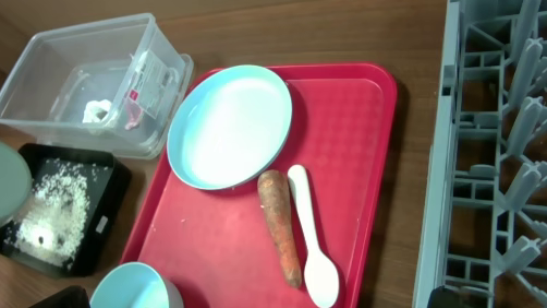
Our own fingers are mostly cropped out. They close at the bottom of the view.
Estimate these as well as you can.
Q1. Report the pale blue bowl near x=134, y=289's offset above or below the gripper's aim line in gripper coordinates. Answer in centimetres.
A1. down by 23.2 cm

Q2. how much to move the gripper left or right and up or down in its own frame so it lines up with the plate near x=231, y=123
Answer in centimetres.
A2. left by 3.9 cm, down by 6.7 cm

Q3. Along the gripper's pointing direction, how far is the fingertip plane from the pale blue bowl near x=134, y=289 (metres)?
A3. roughly 0.256 m

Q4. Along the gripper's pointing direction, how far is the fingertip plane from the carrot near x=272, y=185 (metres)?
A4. roughly 0.273 m

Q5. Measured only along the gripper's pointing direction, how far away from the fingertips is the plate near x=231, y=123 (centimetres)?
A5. roughly 39.6 cm

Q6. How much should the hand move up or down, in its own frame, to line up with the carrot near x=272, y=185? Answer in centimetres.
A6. down by 9.9 cm

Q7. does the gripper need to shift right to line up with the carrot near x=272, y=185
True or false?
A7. true

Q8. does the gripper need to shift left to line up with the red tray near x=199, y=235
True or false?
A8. true

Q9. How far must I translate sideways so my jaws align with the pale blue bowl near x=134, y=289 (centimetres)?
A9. left by 15.0 cm

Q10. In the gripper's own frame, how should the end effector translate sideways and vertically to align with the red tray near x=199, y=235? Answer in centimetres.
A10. left by 7.3 cm, down by 17.9 cm

